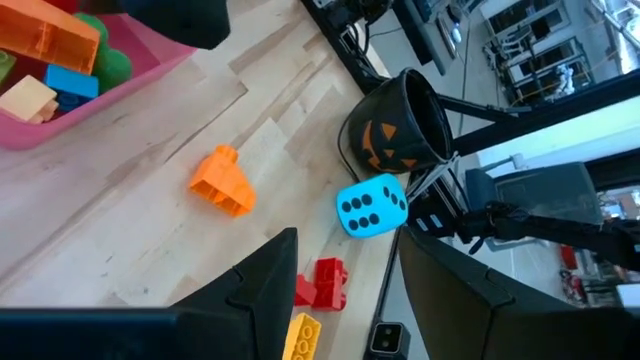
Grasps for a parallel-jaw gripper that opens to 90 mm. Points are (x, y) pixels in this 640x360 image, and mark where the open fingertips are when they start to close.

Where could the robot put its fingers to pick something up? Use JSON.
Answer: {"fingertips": [[204, 146], [246, 217]]}

